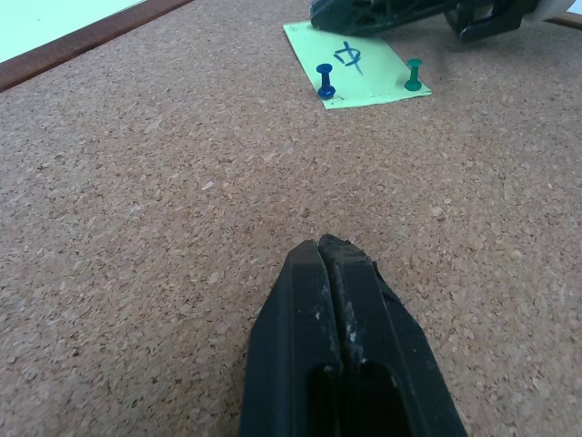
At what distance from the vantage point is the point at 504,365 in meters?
0.088

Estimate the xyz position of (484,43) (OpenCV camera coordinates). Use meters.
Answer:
(0.111, -0.102, 0.200)

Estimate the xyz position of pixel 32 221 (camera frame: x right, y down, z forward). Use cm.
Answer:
(-8.1, 0.0, 11.1)

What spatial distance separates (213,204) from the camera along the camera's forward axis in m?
0.118

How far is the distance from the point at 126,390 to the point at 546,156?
16.5 cm

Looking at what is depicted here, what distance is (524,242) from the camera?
4.42 inches

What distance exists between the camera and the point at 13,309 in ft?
0.305

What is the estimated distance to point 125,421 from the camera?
0.257 feet

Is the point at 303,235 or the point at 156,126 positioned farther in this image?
the point at 156,126

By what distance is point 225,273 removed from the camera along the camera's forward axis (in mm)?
102

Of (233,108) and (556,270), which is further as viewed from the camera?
(233,108)

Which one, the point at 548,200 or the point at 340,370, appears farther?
the point at 548,200

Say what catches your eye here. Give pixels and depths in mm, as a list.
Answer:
- green pin (414, 74): 162 mm
- blue pin (324, 81): 154 mm

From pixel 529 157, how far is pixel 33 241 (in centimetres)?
17.8

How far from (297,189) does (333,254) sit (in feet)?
0.137

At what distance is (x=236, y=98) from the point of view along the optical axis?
0.511ft

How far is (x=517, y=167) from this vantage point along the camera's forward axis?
0.441 ft

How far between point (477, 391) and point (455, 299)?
0.024m
